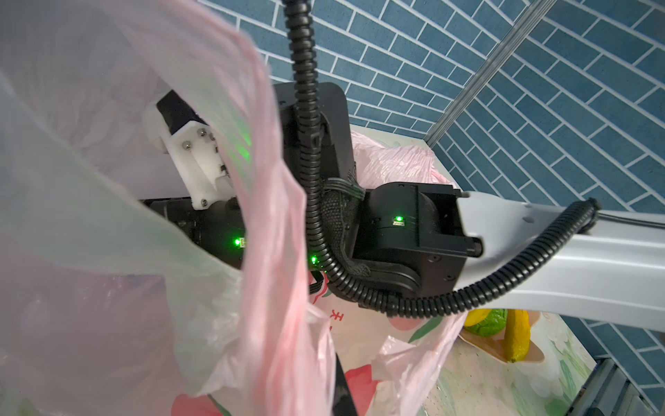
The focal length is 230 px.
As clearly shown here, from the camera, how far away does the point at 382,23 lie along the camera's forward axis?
516 millimetres

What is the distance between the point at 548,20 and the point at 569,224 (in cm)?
83.0

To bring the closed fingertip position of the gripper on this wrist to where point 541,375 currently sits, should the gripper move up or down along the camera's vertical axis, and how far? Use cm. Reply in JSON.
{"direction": "down", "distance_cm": 20.6}

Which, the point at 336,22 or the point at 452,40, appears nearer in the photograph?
the point at 336,22

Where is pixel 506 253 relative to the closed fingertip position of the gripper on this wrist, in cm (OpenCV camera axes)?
(9.0, -3.9, 1.9)

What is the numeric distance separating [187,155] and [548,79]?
878 mm

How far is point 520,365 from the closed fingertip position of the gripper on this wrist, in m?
0.520

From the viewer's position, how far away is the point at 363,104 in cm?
66.7

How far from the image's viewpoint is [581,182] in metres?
0.561

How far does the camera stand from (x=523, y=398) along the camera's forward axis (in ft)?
1.259

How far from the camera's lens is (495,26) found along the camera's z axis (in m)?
0.627

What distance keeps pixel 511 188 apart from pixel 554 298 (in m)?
0.724

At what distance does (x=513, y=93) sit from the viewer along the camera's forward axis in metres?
0.665

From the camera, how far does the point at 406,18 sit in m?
0.527

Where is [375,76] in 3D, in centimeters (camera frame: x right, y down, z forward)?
(13.4, -36.8, 61.0)

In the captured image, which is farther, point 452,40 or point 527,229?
point 452,40

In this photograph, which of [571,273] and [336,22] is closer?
[571,273]

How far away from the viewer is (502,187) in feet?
2.297

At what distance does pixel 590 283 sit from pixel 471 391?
0.327 meters

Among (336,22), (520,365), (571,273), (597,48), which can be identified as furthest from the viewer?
(597,48)

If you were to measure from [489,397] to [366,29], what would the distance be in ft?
2.254

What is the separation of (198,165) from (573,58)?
88.2 centimetres

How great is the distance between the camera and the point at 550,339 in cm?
50.7

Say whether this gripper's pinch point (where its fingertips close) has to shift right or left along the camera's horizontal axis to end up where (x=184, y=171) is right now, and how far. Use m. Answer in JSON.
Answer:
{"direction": "left", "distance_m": 0.068}

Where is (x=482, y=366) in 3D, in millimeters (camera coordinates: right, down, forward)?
(262, 214, 383)

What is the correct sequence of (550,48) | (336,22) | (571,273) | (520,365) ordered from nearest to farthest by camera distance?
(571,273) < (520,365) < (336,22) < (550,48)

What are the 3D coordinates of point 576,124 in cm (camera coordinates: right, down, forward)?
(61.2, -23.3, 56.7)
